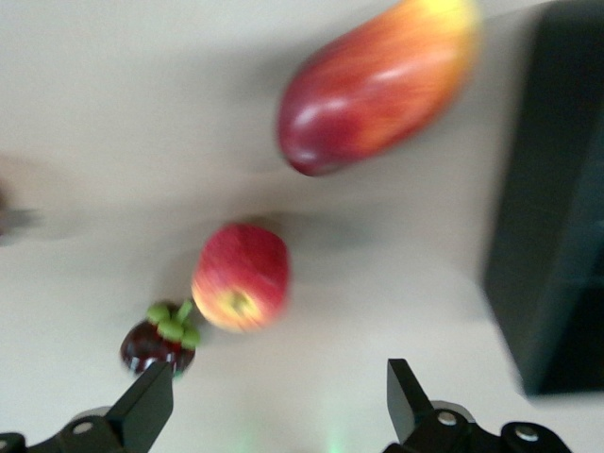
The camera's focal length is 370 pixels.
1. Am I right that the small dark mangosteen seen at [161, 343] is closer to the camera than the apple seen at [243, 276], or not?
no
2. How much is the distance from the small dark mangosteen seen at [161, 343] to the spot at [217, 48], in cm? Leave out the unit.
23.2
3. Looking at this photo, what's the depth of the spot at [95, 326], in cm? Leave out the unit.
35.6
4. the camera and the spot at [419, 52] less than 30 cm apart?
yes
